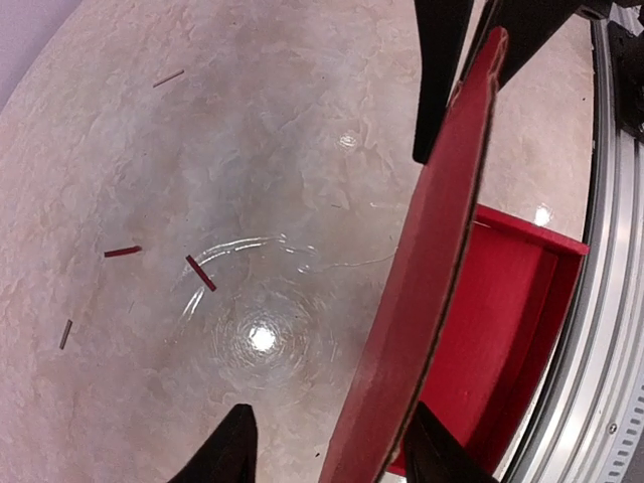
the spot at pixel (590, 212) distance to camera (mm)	266
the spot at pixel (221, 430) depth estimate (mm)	77
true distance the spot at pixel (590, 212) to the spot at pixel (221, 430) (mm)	340
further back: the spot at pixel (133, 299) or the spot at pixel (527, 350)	spot at pixel (133, 299)
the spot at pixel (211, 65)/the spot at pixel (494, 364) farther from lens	spot at pixel (211, 65)
